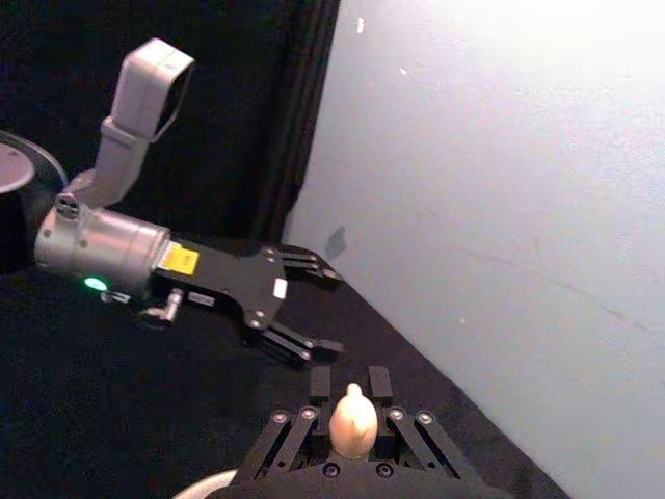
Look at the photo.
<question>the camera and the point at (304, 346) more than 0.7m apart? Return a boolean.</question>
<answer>false</answer>
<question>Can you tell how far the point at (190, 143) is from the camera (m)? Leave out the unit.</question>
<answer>0.853</answer>
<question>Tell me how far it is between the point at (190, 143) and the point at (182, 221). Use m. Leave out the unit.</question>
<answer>0.172</answer>
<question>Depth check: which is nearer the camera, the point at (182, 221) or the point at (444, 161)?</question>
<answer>point at (444, 161)</answer>
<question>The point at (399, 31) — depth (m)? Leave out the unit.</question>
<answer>0.688</answer>
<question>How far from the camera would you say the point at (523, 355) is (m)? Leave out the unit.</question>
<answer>0.450</answer>
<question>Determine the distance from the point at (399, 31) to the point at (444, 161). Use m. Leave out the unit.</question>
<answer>0.273</answer>
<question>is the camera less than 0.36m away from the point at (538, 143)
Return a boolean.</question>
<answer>false</answer>
